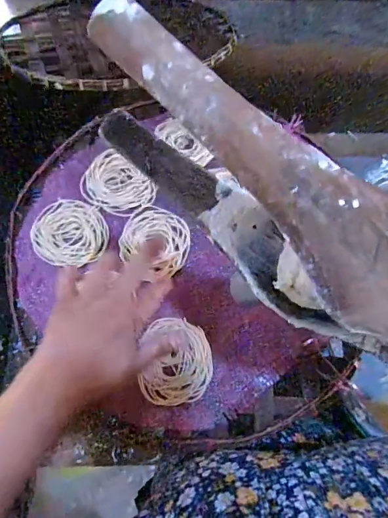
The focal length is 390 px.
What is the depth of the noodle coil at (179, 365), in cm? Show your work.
Edge pixels: (173, 317), (173, 406)
True span: about 8.5 cm
Apparent span = 406 - 317 = 89 px
Depth = focal length * true span / apparent span = 390 * 8.5 / 89 = 37.2 cm
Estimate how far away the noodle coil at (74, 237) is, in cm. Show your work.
Edge pixels: (29, 234), (109, 234)
True span: about 8.4 cm
Apparent span = 109 - 29 = 80 px
Depth = focal length * true span / apparent span = 390 * 8.4 / 80 = 41.0 cm
